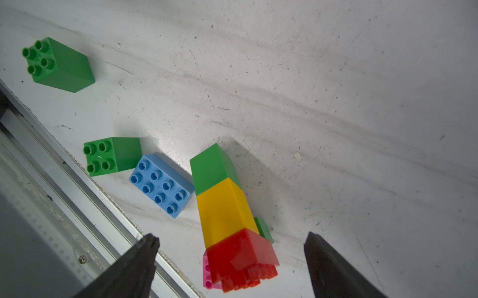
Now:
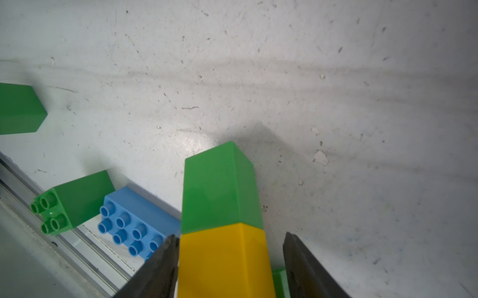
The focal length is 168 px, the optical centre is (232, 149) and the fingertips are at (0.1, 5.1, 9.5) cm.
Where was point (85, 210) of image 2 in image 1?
[120, 163]
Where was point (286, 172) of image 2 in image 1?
[277, 161]
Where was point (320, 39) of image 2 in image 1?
[307, 93]
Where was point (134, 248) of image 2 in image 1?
[159, 198]
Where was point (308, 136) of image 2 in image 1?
[293, 143]
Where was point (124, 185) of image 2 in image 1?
[152, 152]
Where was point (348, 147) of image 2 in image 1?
[312, 153]
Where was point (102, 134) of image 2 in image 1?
[145, 110]
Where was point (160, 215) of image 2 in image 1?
[182, 179]
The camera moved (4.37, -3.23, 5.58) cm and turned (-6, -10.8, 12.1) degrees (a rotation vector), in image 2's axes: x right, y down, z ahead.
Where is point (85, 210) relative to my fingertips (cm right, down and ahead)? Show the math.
Match in image 1: (120, 163)
Lens distortion: small
Without the rotation = (120, 163) rotated by (6, 10.8, -12.1) degrees = (165, 163)
Shift in x = 165 - 85 = 80 px
Pixels from centre = 165 - 232 = -67 px
Depth = (focal length · move right - pixels from centre · move ahead) / shift = (168 · 4.37 - (-67) · 5.58) / 80 = (734.16 - (-373.86)) / 80 = 1108.02 / 80 = 13.9 cm
Right of the camera ≈ -12.2 cm
Down from the camera ≈ 4.7 cm
Offset = (right, down, depth) - fingertips = (-12.2, 4.7, 13.9) - (0.1, 5.1, 9.5) = (-12.3, -0.4, 4.4) cm
Between the fingers? no
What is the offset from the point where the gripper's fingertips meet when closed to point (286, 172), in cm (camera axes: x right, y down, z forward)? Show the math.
Match in image 1: (277, 161)
Lens distortion: small
Without the rotation = (277, 161) rotated by (6, 10.8, -12.1) degrees = (313, 130)
Shift in y = 130 - 172 = -42 px
Pixels from centre = 130 - 149 = -19 px
Depth = (focal length · move down - pixels from centre · move ahead) / shift = (168 · (-3.23) - (-19) · 5.58) / (-42) = (-542.64 - (-106.02)) / (-42) = -436.62 / (-42) = 10.4 cm
Right of the camera = (x - centre x) · depth / focal length = (286 - 232) · 10.4 / 168 = 3.3 cm
Down from the camera = (y - centre y) · depth / focal length = (172 - 149) · 10.4 / 168 = 1.4 cm
Offset = (right, down, depth) - fingertips = (3.3, 1.4, 10.4) - (0.1, 5.1, 9.5) = (3.2, -3.7, 0.9) cm
Between the fingers? no
